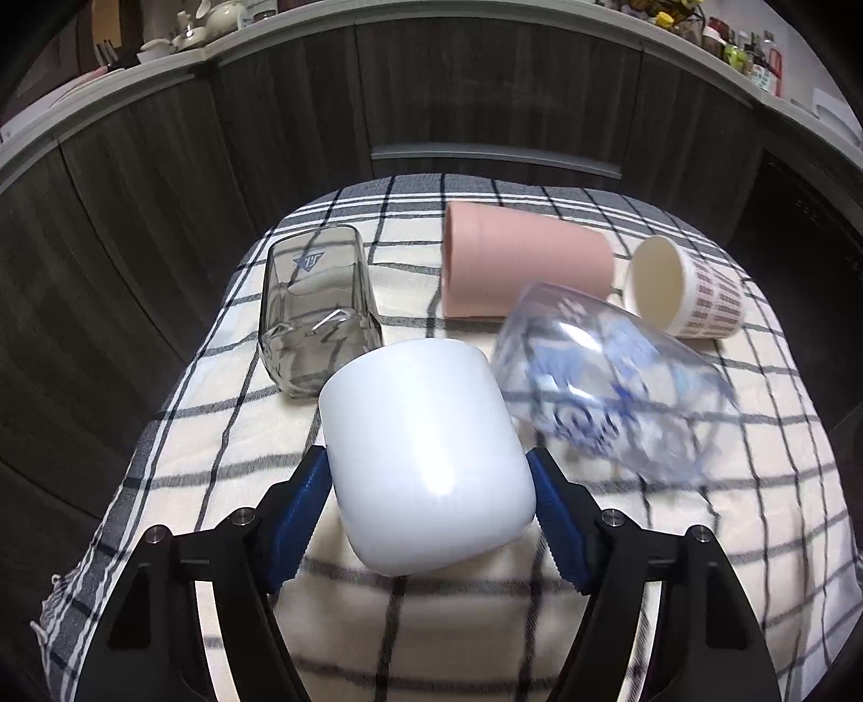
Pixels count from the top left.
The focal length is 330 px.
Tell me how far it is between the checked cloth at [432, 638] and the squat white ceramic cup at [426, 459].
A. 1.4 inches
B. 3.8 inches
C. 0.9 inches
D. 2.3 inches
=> B.
